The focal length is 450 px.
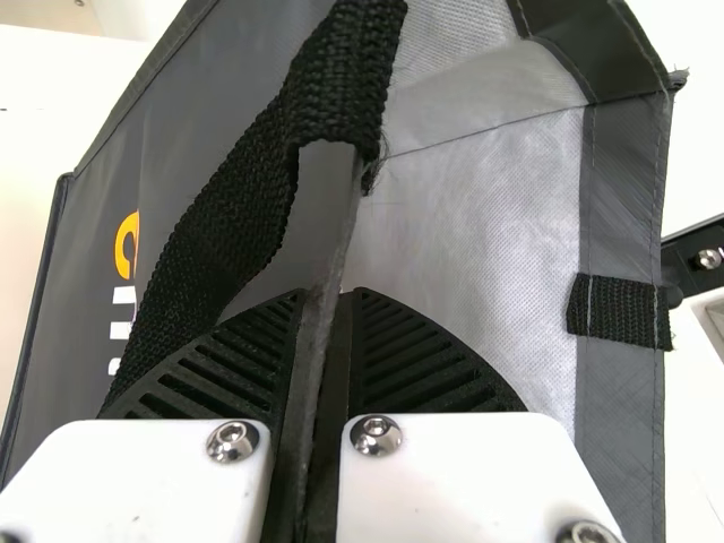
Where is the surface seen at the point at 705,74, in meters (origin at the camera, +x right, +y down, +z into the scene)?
(0.299, -0.172, 0.385)

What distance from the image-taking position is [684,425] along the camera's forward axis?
17.82 inches

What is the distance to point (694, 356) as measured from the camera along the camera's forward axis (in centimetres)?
43.3

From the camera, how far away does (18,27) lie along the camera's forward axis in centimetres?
56.0

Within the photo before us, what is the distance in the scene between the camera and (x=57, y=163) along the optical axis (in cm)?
52.4

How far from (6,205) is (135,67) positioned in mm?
284

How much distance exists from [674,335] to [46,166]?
2.335ft

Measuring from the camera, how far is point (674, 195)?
0.419 m

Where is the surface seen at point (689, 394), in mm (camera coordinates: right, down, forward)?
(329, 124, 443)

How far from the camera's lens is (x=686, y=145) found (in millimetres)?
405

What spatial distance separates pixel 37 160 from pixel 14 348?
0.741 feet

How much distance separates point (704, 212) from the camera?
40.6cm

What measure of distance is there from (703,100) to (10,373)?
2.264 feet

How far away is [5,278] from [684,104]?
0.680 metres

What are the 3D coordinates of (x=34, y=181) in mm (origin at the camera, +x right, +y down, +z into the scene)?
(-375, -102, 502)

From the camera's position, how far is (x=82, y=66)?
591 millimetres

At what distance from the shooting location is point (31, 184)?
19.62 inches
